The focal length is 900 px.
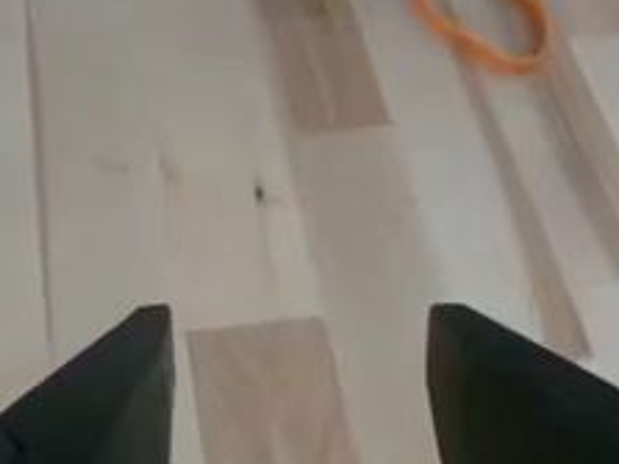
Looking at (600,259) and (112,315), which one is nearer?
(112,315)

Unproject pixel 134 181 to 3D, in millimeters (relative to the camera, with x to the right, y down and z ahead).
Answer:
(-63, -18, 317)

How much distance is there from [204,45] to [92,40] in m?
0.04

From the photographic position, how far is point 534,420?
0.08 m

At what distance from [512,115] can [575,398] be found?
292mm

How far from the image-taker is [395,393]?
0.29m

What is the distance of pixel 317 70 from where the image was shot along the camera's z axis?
1.173 ft

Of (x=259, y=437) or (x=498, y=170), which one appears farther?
(x=498, y=170)

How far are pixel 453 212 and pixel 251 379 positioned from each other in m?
0.10

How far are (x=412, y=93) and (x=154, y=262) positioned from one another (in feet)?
0.42

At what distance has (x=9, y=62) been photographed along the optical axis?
33.3 cm

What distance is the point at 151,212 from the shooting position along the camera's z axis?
31.2cm

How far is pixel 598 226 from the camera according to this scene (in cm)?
34.2

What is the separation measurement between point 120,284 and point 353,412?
0.283ft

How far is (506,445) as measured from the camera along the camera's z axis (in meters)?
0.09

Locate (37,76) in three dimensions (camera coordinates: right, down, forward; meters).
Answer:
(-0.104, -0.059, 0.333)

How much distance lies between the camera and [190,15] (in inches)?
14.22

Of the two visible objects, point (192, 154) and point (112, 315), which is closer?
point (112, 315)

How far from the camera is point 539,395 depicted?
0.08 m

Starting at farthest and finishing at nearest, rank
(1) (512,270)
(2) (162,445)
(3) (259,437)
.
(1) (512,270) > (3) (259,437) > (2) (162,445)

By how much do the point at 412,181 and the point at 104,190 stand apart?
113mm

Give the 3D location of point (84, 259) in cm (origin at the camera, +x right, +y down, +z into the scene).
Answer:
(-7.6, 0.9, 29.8)

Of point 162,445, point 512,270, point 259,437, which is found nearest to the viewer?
point 162,445
